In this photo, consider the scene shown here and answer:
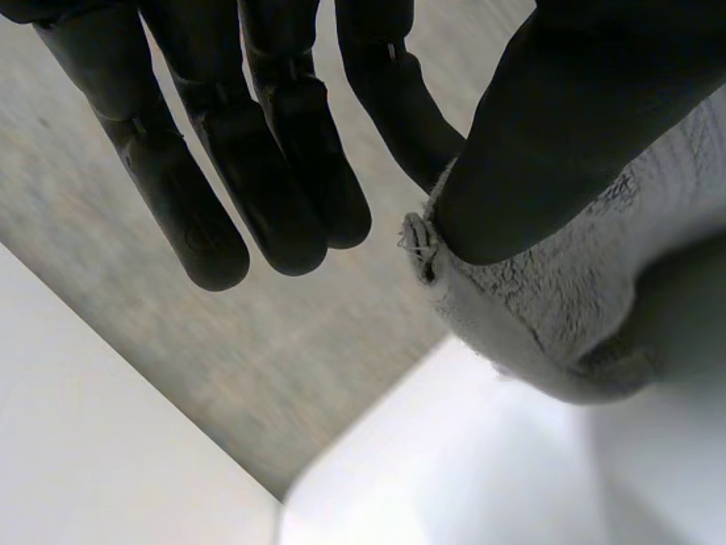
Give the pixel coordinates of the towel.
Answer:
[668, 224]

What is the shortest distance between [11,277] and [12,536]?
0.27 meters

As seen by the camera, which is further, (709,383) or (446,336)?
(446,336)

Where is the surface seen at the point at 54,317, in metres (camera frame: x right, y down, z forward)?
(-0.313, 0.046, 0.514)

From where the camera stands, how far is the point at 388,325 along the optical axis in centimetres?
58.4

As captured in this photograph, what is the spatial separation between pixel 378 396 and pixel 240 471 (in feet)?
0.58

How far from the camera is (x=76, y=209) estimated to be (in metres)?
0.54

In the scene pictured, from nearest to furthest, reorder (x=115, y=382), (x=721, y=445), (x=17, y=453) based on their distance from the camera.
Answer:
(x=721, y=445), (x=17, y=453), (x=115, y=382)

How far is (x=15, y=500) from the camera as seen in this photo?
34.9cm

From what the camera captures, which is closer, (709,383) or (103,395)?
(709,383)

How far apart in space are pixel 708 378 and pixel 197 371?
471 millimetres

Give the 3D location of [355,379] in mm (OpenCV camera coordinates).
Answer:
(-8, 122, 587)

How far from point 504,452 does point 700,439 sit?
0.14 m

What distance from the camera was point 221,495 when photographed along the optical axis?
0.52 metres

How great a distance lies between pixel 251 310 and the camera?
1.860ft

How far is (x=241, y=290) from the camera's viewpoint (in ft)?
1.85

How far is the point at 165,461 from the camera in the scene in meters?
0.49

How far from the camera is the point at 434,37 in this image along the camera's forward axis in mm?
553
